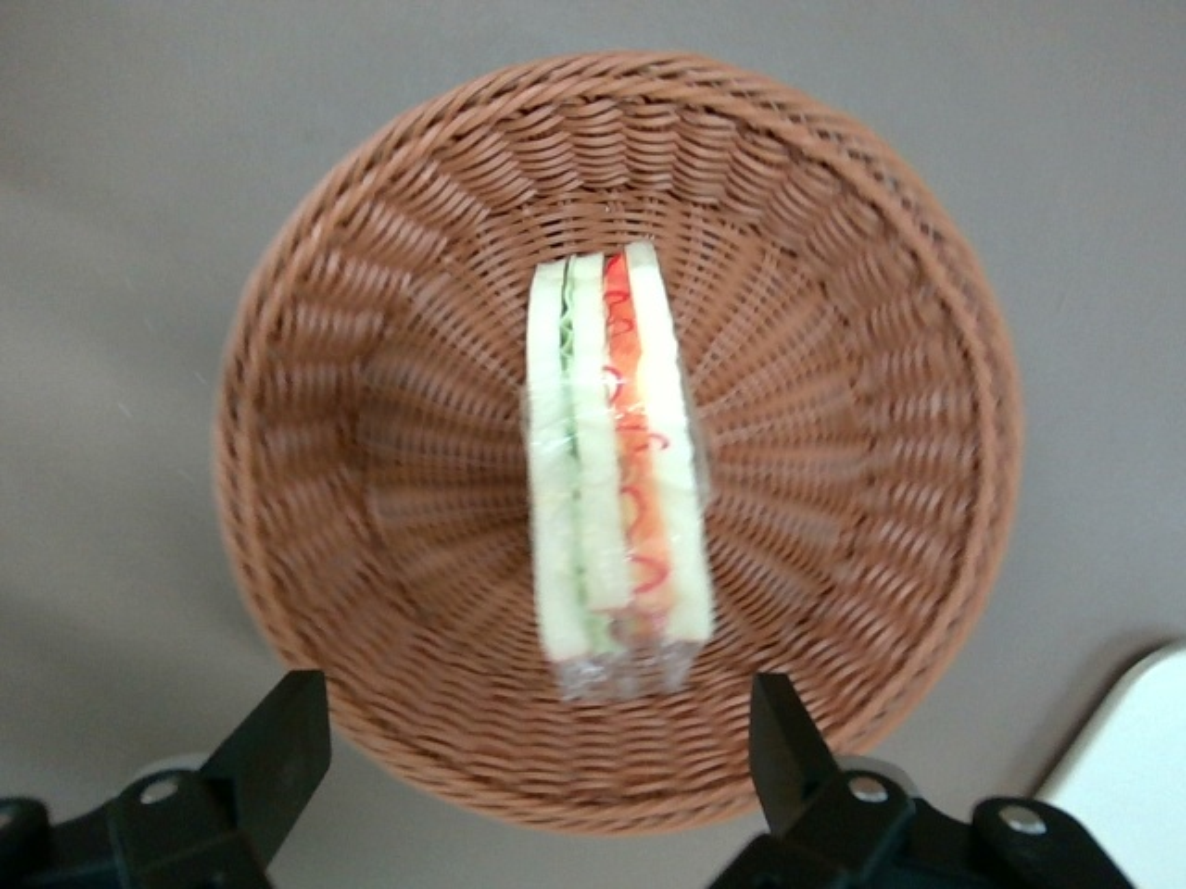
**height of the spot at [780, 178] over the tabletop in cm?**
3.9 centimeters.

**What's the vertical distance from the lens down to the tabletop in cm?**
30.7 centimeters.

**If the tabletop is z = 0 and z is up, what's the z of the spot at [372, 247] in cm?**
3.5 centimeters.

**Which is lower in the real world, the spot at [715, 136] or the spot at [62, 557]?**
The spot at [62, 557].

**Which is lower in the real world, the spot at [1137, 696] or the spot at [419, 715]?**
The spot at [1137, 696].

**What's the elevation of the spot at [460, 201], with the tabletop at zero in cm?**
2.7 centimeters.

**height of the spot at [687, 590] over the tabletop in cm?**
12.3 centimeters.

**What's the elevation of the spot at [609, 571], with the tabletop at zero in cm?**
12.1 centimeters.

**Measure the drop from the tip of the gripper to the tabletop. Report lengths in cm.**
15.8 centimeters.

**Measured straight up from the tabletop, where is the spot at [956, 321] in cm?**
5.7 centimeters.

